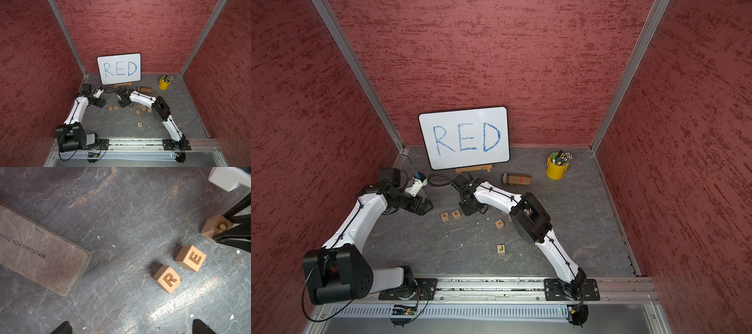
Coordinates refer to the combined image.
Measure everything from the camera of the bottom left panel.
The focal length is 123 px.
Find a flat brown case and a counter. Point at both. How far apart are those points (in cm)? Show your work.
Flat brown case: pixel (22, 245), depth ≈ 16.6 cm
Counter: pixel (109, 205), depth ≈ 21.2 cm
Gap across the image ≈ 13.0 cm
Depth gap = 21.2 - 16.6 = 4.6 cm
Distance = √(gap across the image² + depth gap²) = √(13.0² + 4.6²) = 13.8 cm
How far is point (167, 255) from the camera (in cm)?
22.2
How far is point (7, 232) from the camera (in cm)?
16.4
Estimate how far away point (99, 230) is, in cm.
21.0
